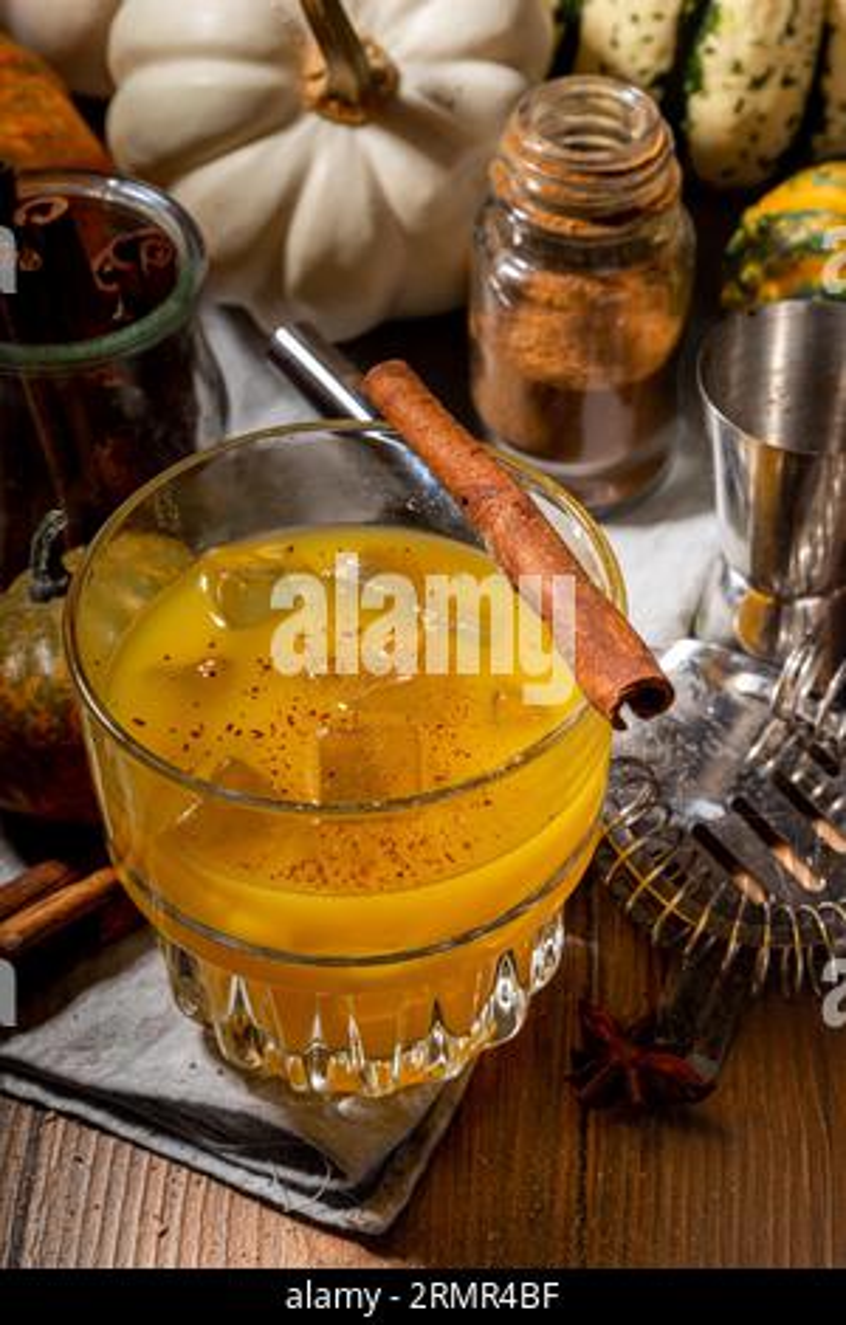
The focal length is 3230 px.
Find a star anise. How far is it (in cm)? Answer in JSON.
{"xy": [633, 1067], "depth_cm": 55.9}
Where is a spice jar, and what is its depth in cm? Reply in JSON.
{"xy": [585, 286], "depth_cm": 65.3}
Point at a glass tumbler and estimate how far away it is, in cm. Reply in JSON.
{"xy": [345, 934], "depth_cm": 51.7}
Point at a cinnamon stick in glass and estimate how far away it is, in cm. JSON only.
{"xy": [525, 548], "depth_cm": 52.7}
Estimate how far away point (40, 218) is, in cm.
62.5
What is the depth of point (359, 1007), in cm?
54.6
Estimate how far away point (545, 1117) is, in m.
0.564
